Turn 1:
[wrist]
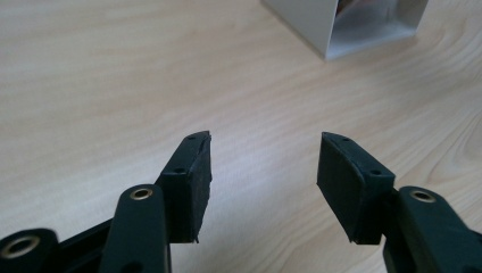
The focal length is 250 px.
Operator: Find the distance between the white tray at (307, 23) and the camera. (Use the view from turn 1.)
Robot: It's 9.5 in away.
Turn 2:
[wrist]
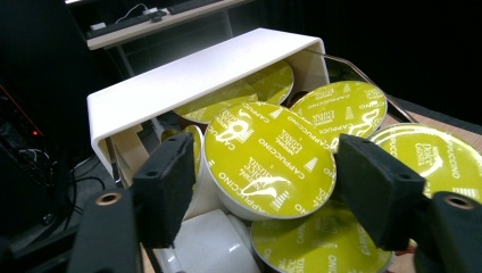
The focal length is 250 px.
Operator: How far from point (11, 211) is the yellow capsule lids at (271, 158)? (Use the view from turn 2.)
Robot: Around 62.0 in.
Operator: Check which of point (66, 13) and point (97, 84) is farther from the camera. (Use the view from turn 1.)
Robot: Point (66, 13) is further away.
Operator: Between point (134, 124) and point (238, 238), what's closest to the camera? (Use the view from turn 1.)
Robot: Pretty sure it's point (238, 238).
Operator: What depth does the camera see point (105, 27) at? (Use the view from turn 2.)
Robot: That's 51.7 in.
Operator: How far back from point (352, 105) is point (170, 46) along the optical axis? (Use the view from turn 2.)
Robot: by 59.5 in
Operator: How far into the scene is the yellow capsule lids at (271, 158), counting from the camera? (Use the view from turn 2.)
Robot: Depth: 3.6 in.
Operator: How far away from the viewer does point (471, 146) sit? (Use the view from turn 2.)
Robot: Approximately 3.9 in.
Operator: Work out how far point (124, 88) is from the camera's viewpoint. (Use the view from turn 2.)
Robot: Looks like 5.8 in.
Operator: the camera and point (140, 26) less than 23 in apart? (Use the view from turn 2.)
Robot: No
